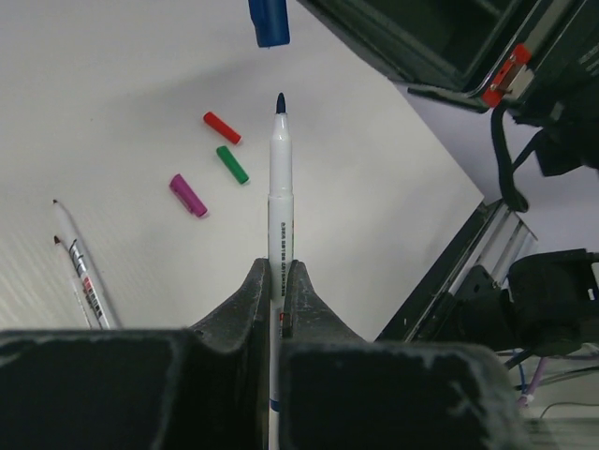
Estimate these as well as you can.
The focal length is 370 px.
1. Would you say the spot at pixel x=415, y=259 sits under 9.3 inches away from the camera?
no
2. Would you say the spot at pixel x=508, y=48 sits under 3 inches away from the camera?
no
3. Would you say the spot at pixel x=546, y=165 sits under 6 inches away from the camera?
no
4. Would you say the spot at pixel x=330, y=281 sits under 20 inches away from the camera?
yes
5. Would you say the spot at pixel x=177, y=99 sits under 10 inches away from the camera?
no
